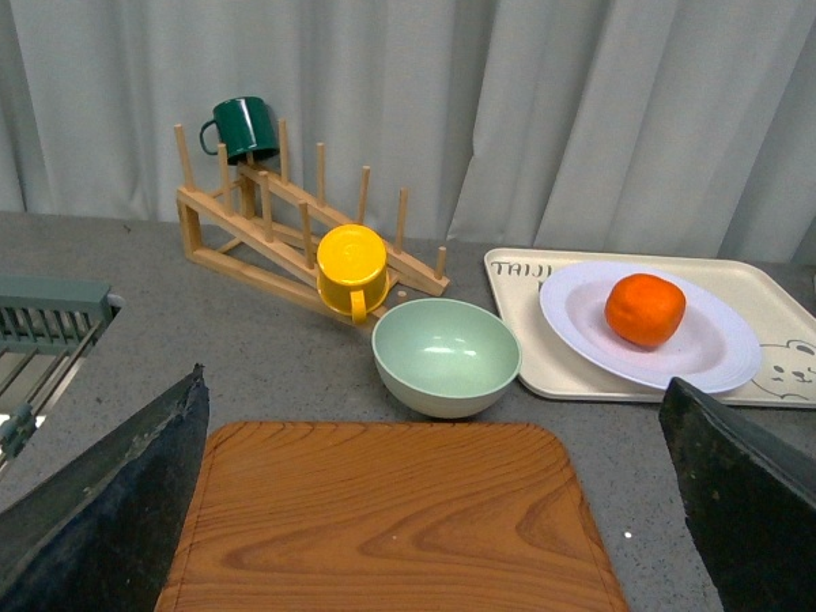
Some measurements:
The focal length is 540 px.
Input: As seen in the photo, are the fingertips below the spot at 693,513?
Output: No.
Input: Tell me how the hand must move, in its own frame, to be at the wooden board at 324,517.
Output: Left by 51 mm; down by 272 mm; forward by 182 mm.
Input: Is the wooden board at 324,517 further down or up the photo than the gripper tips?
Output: Down.
